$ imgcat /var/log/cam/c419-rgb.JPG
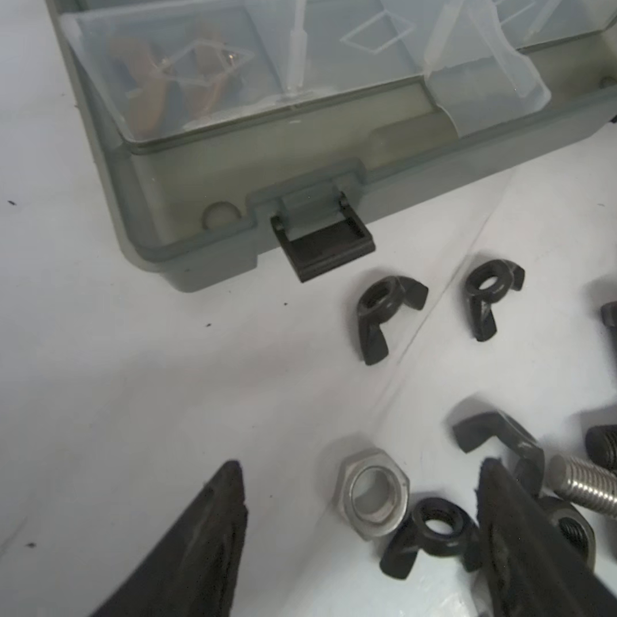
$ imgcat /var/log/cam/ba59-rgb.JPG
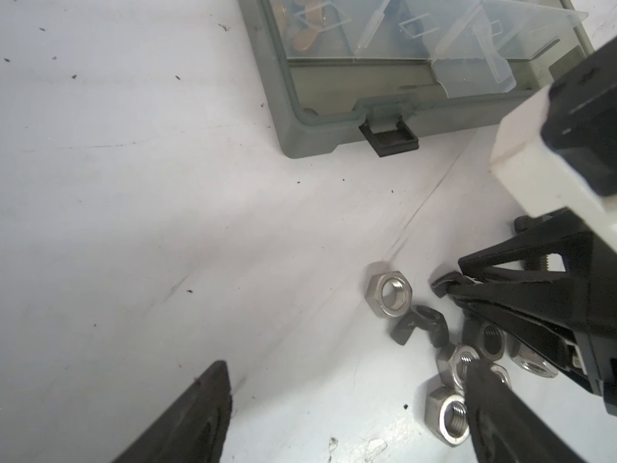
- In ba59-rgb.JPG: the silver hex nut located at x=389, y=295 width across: 1.1 in
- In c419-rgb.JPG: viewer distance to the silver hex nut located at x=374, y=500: 5.3 in
